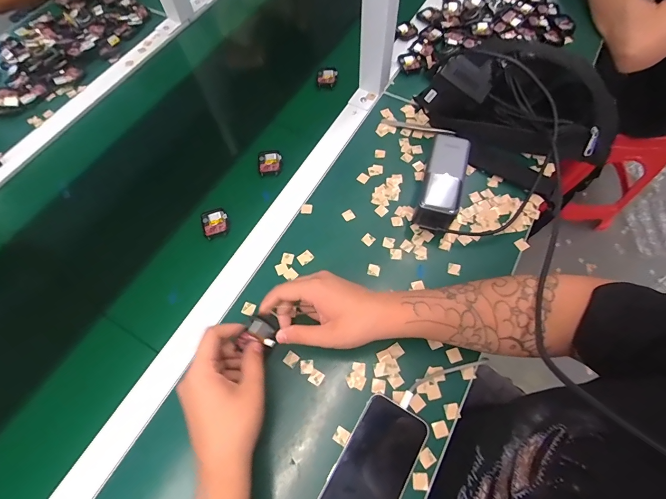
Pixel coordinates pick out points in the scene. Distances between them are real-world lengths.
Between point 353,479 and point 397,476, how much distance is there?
0.047m

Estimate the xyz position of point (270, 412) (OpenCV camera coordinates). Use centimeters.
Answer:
(-7.1, 18.5, 39.3)

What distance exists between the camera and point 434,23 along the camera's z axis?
0.683m

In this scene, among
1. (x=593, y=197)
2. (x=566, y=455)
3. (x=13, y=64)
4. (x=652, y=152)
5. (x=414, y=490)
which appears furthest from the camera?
(x=593, y=197)

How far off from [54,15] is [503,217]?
980 mm

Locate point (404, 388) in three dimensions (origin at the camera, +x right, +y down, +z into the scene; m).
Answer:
(0.083, 0.162, 0.404)

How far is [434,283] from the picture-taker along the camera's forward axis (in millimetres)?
460

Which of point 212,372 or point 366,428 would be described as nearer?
point 212,372

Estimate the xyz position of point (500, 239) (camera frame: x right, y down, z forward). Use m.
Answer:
(0.236, -0.014, 0.488)

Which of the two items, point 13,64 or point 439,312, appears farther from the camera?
point 13,64

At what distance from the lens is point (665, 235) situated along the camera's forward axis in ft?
4.382

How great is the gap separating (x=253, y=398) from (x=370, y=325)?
0.436 feet

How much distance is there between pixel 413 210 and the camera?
0.498m

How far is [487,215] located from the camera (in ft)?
1.638

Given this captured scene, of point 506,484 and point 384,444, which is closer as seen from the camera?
point 506,484

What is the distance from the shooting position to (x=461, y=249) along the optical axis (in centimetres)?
48.1

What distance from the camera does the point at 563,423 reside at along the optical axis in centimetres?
26.2

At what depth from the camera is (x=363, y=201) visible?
1.681 ft

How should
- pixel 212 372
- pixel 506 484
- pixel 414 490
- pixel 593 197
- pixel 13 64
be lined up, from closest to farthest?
pixel 506 484 → pixel 212 372 → pixel 414 490 → pixel 13 64 → pixel 593 197

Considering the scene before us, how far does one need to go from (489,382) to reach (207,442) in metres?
0.440

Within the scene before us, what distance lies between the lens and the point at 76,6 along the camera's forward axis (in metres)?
0.762

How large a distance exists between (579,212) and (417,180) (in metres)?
1.052

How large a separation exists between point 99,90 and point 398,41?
575mm
